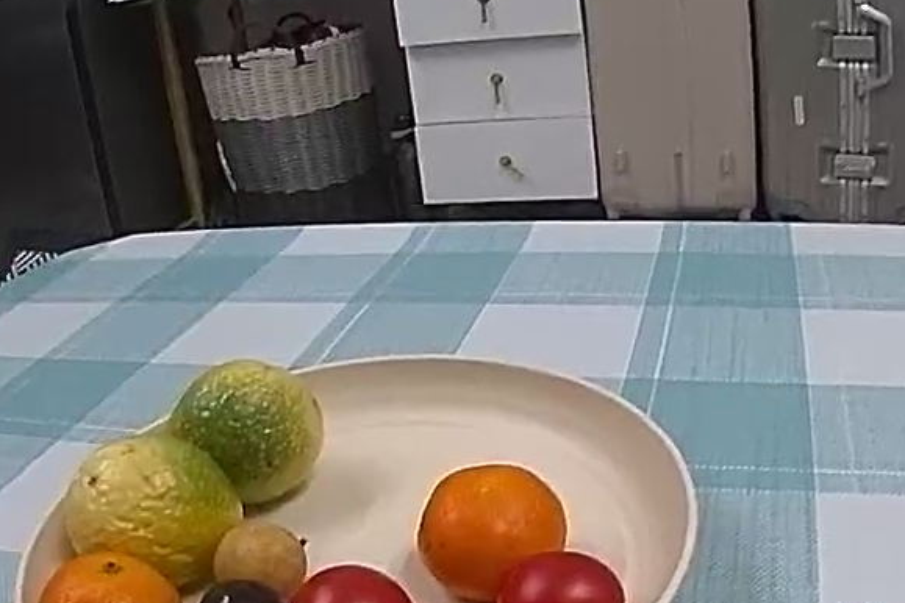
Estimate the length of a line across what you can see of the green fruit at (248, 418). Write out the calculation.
Real span ≈ 5.2 cm
Endpoints: (200, 373), (310, 477)
Apparent span = √((310 − 200)² + (477 − 373)²) = 151 px
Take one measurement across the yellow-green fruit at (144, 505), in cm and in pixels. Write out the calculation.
Real span ≈ 4.8 cm
Endpoints: (78, 467), (216, 546)
Apparent span = √((216 − 78)² + (546 − 467)²) = 159 px
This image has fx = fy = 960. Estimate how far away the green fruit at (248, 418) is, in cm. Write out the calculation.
Distance from the camera = focal length × real span ÷ apparent span = 960 × 5.2 ÷ 151 = 33.1 cm
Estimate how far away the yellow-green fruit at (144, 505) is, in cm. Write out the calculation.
Distance from the camera = focal length × real span ÷ apparent span = 960 × 4.8 ÷ 159 = 29.0 cm
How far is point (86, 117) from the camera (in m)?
2.054
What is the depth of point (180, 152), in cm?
224.4
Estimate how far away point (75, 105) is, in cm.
204.8
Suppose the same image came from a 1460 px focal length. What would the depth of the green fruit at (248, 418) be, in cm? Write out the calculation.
Distance from the camera = focal length × real span ÷ apparent span = 1460 × 5.2 ÷ 151 = 50.3 cm
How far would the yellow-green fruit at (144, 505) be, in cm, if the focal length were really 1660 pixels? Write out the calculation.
Distance from the camera = focal length × real span ÷ apparent span = 1660 × 4.8 ÷ 159 = 50.1 cm
